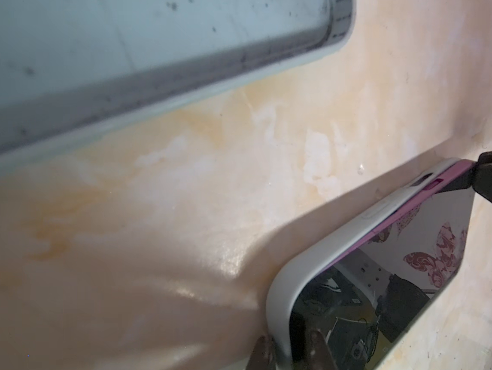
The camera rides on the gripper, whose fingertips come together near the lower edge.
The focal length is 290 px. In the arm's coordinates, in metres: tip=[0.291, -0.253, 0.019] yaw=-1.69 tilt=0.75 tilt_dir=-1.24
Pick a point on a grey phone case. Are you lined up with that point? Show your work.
Grey phone case: at (283, 300)
Where the gripper would land, going straight down: (285, 354)
Gap right in the picture ≈ -0.001 m
Gap up in the picture ≈ 0.018 m
Picture right, in the arm's axes = (cos(yaw), sin(yaw)) = (cos(-1.69), sin(-1.69)) = (-0.119, -0.993)
Picture up, in the arm's axes = (-sin(yaw), cos(yaw)) = (0.993, -0.119)
Move = gap right × picture right + gap up × picture up = -0.001 × (-0.119, -0.993) + 0.018 × (0.993, -0.119) = (0.018, -0.001) m
Target = tip + move = (0.291, -0.253) + (0.018, -0.001) = (0.309, -0.254) m
Length of the move = √(0.018² + (-0.001)²) = 0.018 m
Lined up (within 0.02 m)? 0.018 < 0.02, so yes
